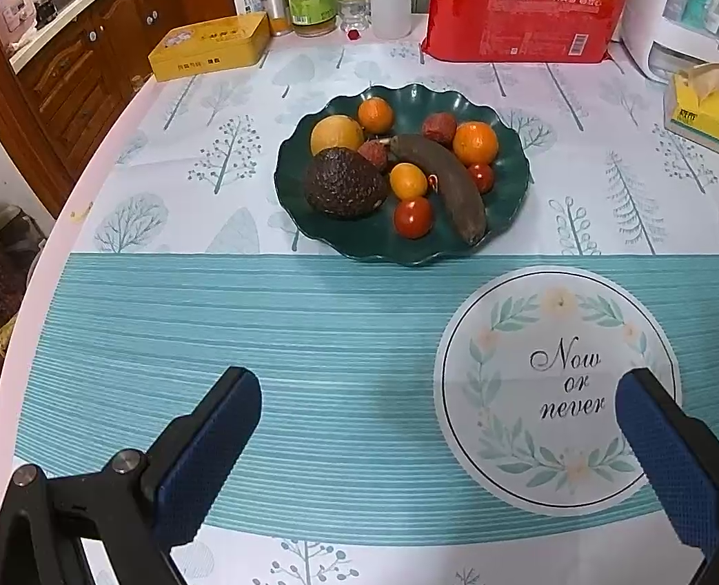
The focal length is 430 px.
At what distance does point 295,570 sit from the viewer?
23.9 cm

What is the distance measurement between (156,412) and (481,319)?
27.0 centimetres

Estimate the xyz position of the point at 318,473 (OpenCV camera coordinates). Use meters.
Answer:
(-0.032, 0.124, 0.273)

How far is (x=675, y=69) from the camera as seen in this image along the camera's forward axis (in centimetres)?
43.0

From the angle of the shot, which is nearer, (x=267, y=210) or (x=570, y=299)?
(x=570, y=299)

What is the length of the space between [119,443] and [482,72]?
0.580m

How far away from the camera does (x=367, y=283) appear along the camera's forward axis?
344 millimetres

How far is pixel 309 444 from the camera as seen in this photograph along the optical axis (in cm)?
28.4

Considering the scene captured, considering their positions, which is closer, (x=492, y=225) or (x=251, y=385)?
(x=251, y=385)

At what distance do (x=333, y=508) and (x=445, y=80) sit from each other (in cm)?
48.5

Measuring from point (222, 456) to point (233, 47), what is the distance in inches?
23.28

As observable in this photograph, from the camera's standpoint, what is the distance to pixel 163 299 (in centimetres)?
35.5

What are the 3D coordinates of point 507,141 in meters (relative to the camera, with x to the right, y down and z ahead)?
(0.145, -0.150, 0.383)

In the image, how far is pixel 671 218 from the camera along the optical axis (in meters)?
0.343

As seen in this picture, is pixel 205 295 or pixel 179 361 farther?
pixel 205 295

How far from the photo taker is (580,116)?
431mm

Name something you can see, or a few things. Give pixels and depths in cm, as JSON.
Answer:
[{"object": "dark brown avocado", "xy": [344, 183], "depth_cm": 33.1}, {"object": "yellow fruit", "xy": [336, 134], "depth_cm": 37.2}, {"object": "dark green scalloped plate", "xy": [508, 197], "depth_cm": 35.1}, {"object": "browned banana", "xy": [447, 184], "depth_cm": 33.8}]

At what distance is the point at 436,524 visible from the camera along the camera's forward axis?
9.73 inches
